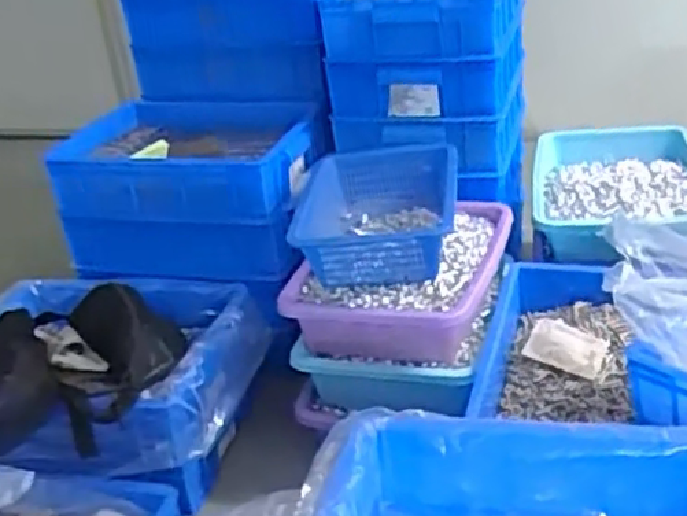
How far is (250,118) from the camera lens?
155.1 cm

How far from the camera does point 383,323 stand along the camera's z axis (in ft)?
3.721

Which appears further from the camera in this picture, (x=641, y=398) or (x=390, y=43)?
(x=390, y=43)

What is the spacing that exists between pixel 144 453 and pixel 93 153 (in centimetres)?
55.3

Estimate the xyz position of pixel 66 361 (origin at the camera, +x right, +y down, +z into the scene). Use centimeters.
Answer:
(-42.6, 15.8, 131.9)

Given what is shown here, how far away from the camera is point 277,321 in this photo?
1432 millimetres

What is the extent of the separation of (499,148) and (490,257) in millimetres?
208

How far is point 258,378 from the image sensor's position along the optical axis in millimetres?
1358

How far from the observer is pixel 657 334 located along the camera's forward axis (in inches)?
36.41

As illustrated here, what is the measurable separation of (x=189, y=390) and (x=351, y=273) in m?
0.276

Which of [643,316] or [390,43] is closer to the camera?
[643,316]

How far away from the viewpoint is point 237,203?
4.519ft

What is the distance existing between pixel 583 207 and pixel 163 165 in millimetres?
707

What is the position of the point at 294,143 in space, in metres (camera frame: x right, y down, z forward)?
(-0.084, -0.196, 1.420)

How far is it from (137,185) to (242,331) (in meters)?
0.317

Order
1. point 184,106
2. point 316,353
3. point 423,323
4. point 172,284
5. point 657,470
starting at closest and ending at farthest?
point 657,470, point 423,323, point 316,353, point 172,284, point 184,106

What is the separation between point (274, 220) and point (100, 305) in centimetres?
30.3

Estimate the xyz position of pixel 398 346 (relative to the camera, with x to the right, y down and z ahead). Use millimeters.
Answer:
(76, 121, 1157)

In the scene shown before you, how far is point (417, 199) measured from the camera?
4.602ft

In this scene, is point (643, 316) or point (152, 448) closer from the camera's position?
point (643, 316)

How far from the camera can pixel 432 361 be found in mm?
1175

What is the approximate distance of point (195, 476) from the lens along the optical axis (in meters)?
1.305

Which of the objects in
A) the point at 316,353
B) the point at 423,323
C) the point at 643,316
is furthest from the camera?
the point at 316,353
